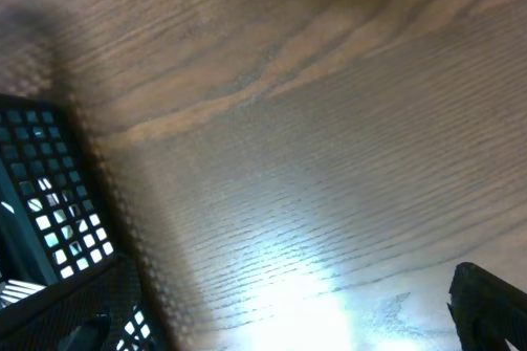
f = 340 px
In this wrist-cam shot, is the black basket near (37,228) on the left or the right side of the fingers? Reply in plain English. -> My answer: left.
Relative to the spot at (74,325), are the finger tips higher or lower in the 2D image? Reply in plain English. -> The finger tips are higher in the 2D image.
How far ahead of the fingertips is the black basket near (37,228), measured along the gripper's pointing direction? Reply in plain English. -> About 9.6 cm along the axis.
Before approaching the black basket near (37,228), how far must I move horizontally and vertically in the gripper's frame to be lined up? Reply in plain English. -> It's 15.5 cm left and 5.2 cm down.
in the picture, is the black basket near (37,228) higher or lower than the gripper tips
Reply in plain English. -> The black basket near (37,228) is higher in the picture.
